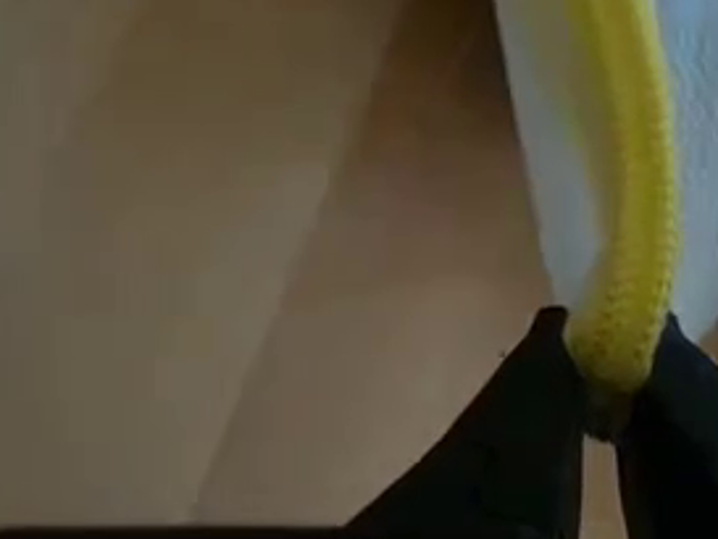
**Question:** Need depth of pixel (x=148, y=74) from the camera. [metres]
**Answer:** 0.140 m, roughly.

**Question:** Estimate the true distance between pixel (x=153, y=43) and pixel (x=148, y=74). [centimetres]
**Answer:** Roughly 0.5 cm in a straight line.

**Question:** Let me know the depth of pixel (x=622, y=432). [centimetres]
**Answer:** Looks like 8.8 cm.

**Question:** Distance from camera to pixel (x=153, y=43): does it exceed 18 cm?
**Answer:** No.

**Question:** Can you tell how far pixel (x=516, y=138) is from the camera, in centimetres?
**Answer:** 19.0 cm.

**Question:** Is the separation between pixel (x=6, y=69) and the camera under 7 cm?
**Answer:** No.

